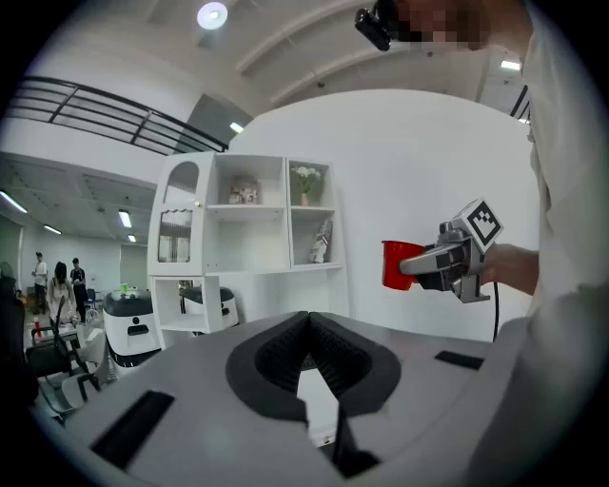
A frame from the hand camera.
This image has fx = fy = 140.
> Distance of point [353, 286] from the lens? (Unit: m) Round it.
I'd say 0.88 m.
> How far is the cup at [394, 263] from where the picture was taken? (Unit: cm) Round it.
It's roughly 21 cm from the lens.
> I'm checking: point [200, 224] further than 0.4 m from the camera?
yes
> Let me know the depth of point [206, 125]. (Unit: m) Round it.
Its depth is about 2.12 m.
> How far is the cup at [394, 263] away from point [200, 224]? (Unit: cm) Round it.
roughly 74 cm
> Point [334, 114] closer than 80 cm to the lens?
no
